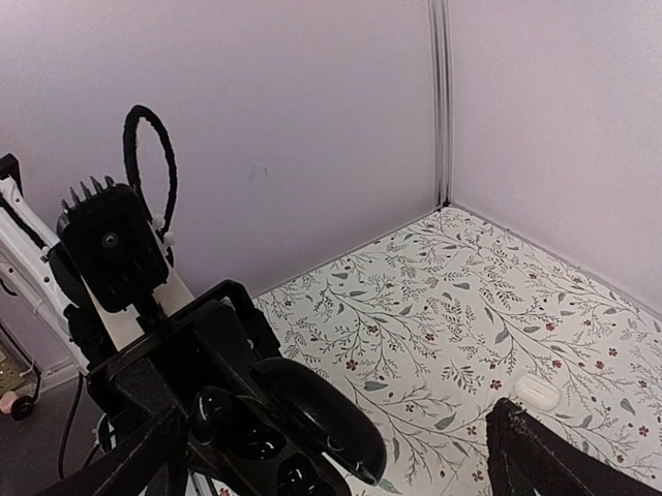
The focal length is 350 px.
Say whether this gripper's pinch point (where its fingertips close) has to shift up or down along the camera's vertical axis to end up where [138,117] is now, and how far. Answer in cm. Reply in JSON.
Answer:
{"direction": "up", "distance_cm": 12.3}

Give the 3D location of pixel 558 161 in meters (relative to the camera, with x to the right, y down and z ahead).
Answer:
(0.424, -0.158, 0.557)

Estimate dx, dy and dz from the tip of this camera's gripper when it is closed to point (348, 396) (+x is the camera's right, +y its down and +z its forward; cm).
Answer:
(2.0, 15.0, 35.2)

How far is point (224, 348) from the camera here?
13.8 centimetres

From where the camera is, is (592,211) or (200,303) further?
(592,211)

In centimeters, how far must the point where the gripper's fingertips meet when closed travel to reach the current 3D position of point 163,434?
4.9

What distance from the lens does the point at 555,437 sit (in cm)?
6.4

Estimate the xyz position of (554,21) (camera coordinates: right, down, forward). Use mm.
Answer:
(380, -383, 434)

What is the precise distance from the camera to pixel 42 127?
1.232ft

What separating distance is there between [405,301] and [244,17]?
0.542 meters

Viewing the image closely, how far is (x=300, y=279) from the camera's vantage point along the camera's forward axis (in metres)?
0.668

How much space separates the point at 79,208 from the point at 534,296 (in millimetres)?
627

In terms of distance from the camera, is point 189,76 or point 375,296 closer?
point 189,76

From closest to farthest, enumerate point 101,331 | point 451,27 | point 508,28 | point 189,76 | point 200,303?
point 200,303
point 101,331
point 189,76
point 508,28
point 451,27

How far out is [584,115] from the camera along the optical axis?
0.470 meters

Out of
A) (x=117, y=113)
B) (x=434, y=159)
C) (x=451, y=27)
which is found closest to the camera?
(x=117, y=113)

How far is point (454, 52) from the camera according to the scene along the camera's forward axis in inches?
25.80

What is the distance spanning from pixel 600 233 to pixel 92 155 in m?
0.874

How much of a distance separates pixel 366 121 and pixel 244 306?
22.90 inches

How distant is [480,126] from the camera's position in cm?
69.0

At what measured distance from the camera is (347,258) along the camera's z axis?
705 millimetres

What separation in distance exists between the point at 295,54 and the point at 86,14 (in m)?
0.351

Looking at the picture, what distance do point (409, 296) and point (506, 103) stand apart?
427 mm

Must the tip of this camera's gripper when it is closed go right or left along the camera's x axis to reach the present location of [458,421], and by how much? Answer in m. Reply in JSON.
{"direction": "right", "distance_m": 0.158}

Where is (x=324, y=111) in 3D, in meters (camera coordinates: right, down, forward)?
(-0.015, -0.250, 0.623)

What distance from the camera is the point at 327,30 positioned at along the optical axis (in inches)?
21.72

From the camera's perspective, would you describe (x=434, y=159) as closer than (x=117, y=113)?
No
